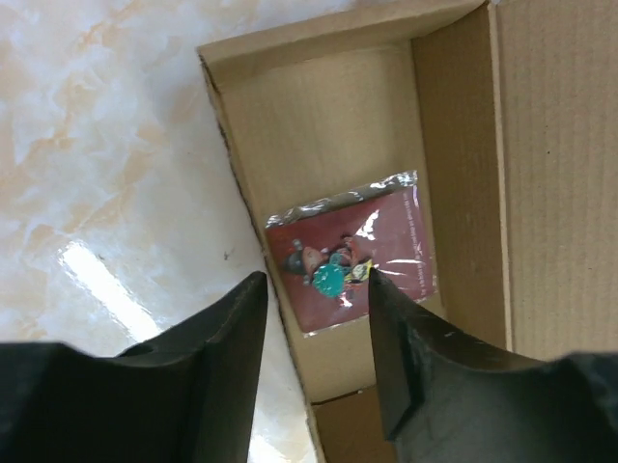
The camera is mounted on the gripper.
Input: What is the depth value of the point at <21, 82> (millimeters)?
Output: 145
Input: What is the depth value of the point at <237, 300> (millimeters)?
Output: 110
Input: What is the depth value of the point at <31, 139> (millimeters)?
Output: 150
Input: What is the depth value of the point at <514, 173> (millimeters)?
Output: 135
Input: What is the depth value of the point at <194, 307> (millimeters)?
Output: 181
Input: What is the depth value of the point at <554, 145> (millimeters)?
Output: 126
